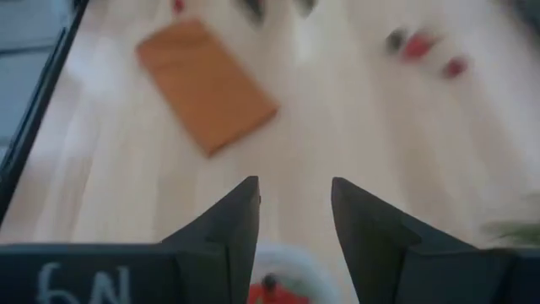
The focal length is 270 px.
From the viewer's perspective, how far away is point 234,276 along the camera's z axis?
0.071 meters

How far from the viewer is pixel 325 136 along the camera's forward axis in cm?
34.2

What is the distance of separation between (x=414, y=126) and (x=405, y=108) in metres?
0.028

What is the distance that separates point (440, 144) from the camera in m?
0.325

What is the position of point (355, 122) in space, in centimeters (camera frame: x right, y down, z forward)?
(10.8, -3.7, 34.8)

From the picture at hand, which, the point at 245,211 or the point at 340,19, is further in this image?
the point at 340,19

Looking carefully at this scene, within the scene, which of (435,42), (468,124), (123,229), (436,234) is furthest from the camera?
(435,42)

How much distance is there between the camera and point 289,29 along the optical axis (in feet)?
1.439

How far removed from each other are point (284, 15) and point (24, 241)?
47.0 centimetres

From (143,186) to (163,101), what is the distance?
0.126 metres

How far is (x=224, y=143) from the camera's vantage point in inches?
13.45

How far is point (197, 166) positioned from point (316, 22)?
0.300 metres

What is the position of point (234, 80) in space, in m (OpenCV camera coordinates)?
(-0.050, -0.099, 0.385)

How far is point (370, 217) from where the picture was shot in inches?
2.97

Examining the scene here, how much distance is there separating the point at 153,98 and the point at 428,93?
0.376 metres

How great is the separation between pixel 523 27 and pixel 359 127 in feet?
1.005

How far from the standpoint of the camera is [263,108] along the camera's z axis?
1.174ft

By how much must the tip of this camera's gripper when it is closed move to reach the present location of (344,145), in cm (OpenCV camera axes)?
(8.0, -2.5, 22.4)

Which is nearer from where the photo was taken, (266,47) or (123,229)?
(123,229)

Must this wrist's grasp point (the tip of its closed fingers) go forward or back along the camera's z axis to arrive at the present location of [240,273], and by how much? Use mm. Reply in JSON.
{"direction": "back", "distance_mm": 29}

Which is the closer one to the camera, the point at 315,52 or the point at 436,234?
the point at 436,234

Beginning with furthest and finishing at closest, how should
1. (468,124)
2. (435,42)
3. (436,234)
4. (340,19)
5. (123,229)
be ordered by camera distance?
(340,19) > (435,42) > (468,124) > (123,229) > (436,234)

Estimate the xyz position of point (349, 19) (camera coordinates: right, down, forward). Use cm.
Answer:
(12.8, -21.3, 44.0)

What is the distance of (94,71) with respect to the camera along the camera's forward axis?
0.427 meters

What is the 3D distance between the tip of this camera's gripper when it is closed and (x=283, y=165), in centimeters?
21.8

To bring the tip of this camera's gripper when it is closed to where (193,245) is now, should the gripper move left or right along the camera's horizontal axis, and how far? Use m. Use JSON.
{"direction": "left", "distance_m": 0.026}

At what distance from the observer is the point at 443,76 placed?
37.2 cm
